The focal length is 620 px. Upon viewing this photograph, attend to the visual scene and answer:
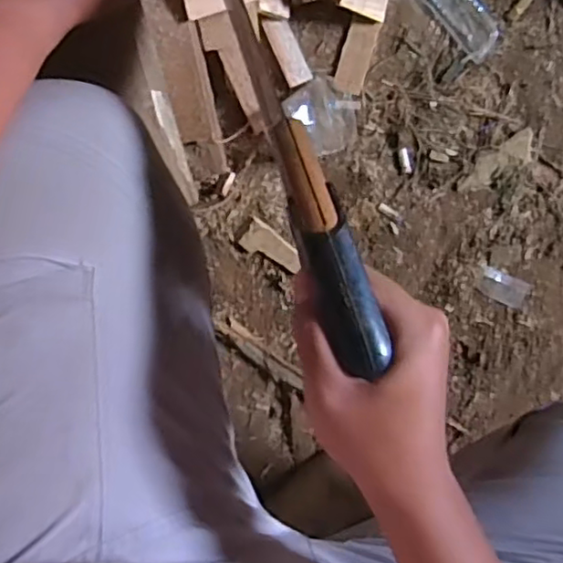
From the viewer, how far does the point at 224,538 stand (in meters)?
0.439

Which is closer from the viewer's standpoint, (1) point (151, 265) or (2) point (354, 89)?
(1) point (151, 265)

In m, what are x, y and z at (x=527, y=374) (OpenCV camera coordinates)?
(0.301, 0.111, 0.759)

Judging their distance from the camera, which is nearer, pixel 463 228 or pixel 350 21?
pixel 350 21

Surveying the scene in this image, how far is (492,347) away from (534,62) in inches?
13.10

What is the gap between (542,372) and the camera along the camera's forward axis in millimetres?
758

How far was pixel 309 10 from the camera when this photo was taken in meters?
0.601

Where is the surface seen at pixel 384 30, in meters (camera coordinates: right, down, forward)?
(0.110, -0.267, 0.626)

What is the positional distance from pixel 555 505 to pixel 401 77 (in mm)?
426

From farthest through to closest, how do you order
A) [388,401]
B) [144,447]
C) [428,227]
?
[428,227] → [144,447] → [388,401]

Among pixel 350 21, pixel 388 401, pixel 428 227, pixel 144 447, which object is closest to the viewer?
pixel 388 401

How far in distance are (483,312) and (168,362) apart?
0.453m

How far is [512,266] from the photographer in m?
0.716

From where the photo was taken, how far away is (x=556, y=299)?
2.396 ft

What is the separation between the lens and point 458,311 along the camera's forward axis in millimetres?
727

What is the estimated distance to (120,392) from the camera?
369 mm

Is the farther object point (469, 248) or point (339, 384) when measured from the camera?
point (469, 248)

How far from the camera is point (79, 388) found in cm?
35.3

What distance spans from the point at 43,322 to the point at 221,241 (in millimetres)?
355

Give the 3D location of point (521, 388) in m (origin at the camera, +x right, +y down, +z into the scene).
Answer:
(0.294, 0.128, 0.765)

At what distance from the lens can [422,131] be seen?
0.658 meters

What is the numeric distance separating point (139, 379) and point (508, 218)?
483 mm

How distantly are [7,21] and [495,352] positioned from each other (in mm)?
619
